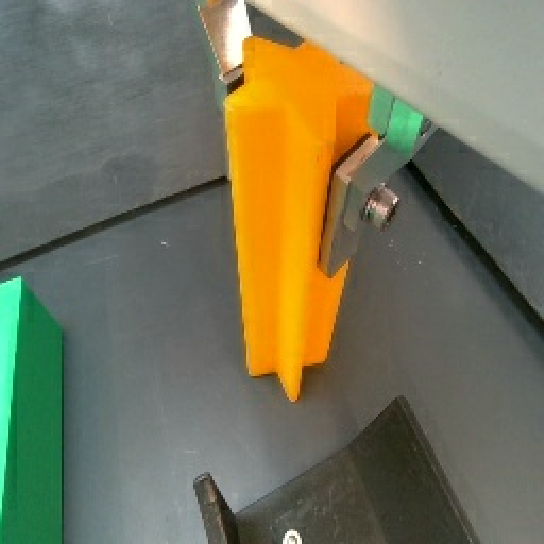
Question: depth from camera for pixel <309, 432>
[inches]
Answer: 8.0 inches.

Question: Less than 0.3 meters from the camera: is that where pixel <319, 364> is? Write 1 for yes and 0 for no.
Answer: 1

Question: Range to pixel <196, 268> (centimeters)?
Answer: 26.9 centimeters.

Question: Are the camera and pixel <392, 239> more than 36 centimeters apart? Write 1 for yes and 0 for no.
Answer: 0

